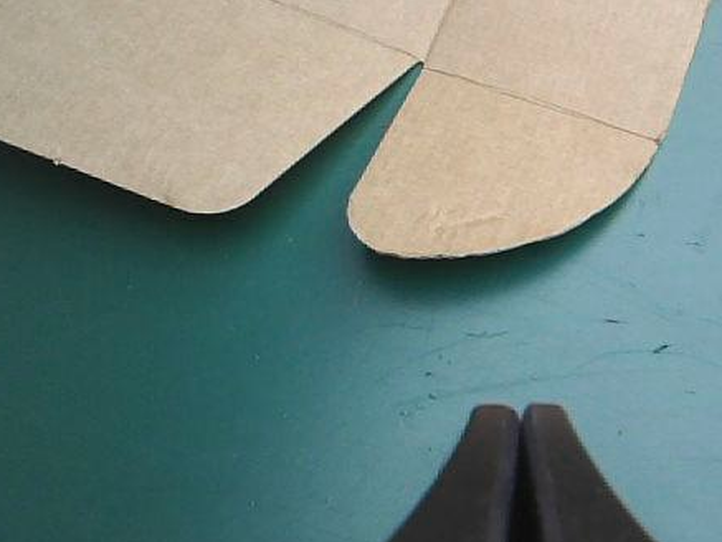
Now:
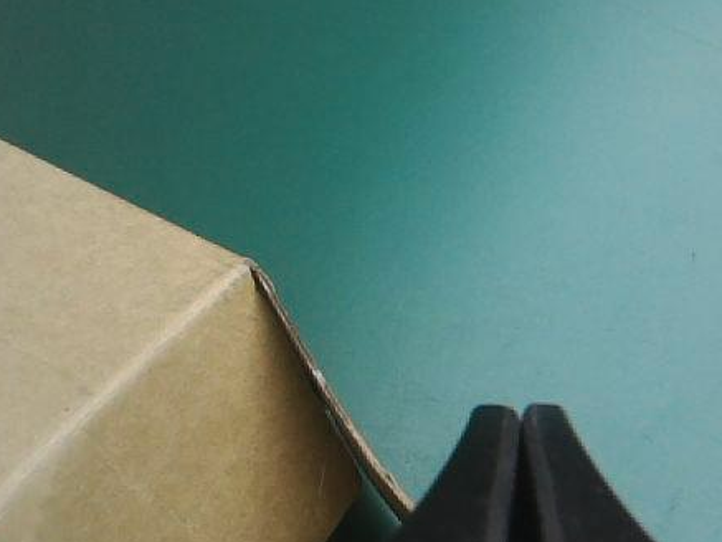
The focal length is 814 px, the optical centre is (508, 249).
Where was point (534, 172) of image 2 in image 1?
out of view
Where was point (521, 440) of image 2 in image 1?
on the gripper
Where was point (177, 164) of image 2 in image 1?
out of view
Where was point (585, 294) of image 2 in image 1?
out of view
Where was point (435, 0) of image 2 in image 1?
out of view
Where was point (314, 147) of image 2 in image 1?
out of view
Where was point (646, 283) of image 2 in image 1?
out of view
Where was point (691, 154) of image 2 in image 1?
out of view
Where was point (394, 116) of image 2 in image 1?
out of view
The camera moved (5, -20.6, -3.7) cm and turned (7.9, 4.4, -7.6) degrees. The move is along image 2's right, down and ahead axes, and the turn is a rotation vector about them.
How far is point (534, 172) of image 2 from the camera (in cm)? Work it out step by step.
In image 1: out of view, so can't triangulate
Estimated depth ≈ 49.0 cm
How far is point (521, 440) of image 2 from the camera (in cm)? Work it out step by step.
In image 1: it moves with the camera, so can't triangulate
Estimated depth ≈ 10.5 cm
